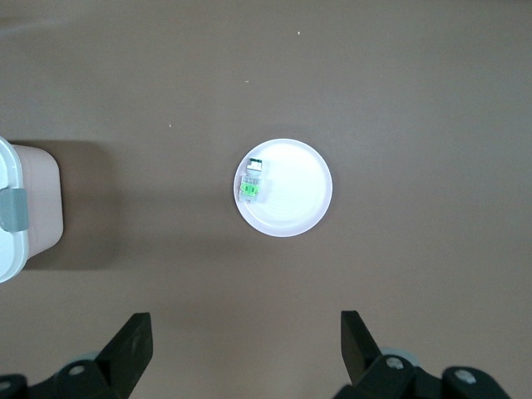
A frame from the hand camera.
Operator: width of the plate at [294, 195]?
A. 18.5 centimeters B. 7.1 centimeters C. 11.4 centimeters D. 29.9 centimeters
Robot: A. 18.5 centimeters
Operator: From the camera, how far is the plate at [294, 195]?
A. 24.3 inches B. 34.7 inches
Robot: A. 24.3 inches
